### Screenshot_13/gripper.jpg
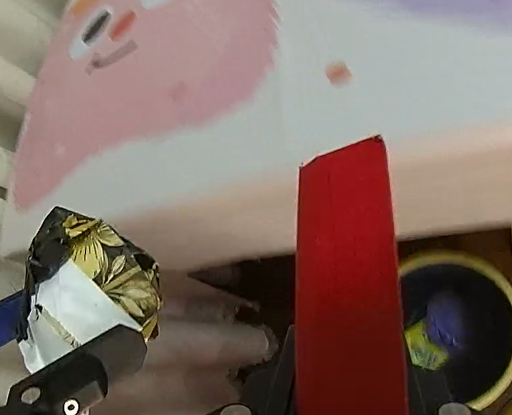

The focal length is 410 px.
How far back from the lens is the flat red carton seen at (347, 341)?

0.078 m from the camera.

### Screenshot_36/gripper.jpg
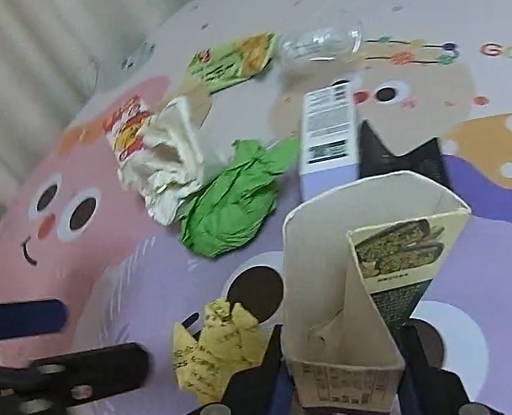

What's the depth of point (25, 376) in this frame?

It's 0.106 m away.

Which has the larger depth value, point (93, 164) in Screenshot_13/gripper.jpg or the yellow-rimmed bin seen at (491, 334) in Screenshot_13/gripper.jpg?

That's the yellow-rimmed bin seen at (491, 334) in Screenshot_13/gripper.jpg.

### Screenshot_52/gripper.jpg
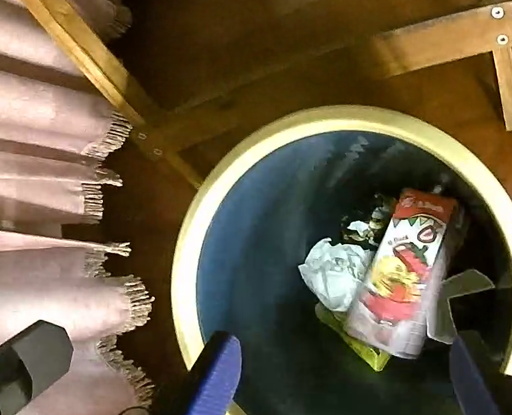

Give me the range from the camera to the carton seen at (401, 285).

I'd say 0.315 m.

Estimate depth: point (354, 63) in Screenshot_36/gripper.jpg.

0.341 m or so.

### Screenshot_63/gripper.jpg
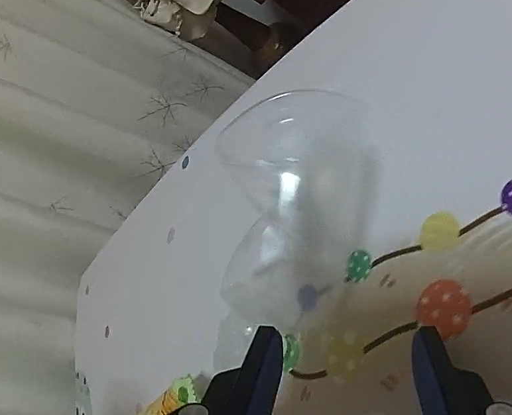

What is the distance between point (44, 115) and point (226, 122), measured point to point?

They're about 0.458 m apart.

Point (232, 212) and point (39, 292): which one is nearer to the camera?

That would be point (232, 212).

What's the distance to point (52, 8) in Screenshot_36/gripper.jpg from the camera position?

Looks like 0.520 m.

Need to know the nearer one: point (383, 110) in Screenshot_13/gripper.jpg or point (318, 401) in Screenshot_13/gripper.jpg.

Closer: point (318, 401) in Screenshot_13/gripper.jpg

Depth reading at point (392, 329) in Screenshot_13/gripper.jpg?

Its depth is about 0.074 m.

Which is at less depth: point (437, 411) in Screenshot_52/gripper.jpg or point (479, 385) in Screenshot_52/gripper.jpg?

point (479, 385) in Screenshot_52/gripper.jpg

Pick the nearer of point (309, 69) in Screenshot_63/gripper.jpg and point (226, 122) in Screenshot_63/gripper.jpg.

Point (309, 69) in Screenshot_63/gripper.jpg is nearer.

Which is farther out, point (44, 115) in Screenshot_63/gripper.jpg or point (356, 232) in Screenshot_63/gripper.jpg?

Point (44, 115) in Screenshot_63/gripper.jpg is more distant.

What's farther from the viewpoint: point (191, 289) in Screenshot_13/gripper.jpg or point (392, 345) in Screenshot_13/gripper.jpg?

Point (191, 289) in Screenshot_13/gripper.jpg, it's more distant.

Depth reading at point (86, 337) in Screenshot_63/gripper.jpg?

The depth is 0.427 m.

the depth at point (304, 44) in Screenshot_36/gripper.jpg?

The camera is 0.307 m from point (304, 44) in Screenshot_36/gripper.jpg.

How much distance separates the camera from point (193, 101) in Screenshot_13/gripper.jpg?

Looks like 0.245 m.

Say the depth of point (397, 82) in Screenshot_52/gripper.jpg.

0.439 m, roughly.

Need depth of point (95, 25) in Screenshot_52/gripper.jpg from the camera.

Depth: 0.604 m.

